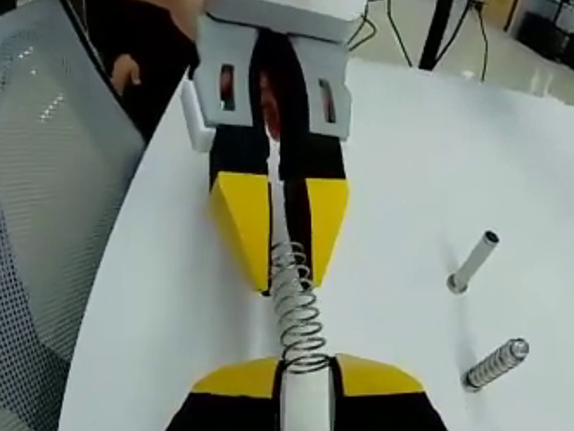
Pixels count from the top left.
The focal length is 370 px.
Q1. Checking: how far is the spot at [434, 248] from my camera right now?
A1. approximately 27.9 cm

Q2. How far does the camera sit from the spring at pixel [294, 296]?
A2. approximately 14.0 cm

Q3. What's the depth of the spot at [229, 324] in this frame?
A3. approximately 22.0 cm

Q4. please estimate depth for the spot at [567, 25]
A4. approximately 321.0 cm

Q5. Please report the distance between the lens and the spot at [227, 134].
A5. approximately 14.8 cm

Q6. How far is the spot at [522, 16] from the spot at [229, 324]?
A6. approximately 521.7 cm

